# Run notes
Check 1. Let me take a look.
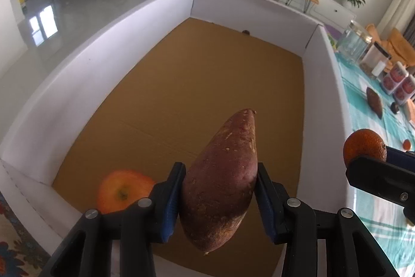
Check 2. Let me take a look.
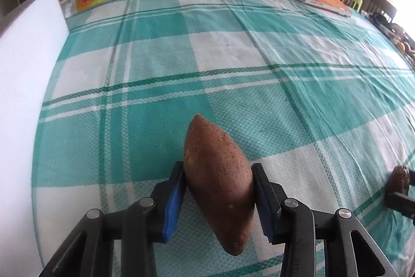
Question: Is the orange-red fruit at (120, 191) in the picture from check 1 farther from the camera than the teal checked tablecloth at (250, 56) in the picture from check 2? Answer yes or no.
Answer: no

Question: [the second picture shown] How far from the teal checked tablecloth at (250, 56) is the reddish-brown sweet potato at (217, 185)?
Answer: roughly 162 millimeters

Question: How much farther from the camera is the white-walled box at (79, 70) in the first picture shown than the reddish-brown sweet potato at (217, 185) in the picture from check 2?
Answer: 67 millimeters

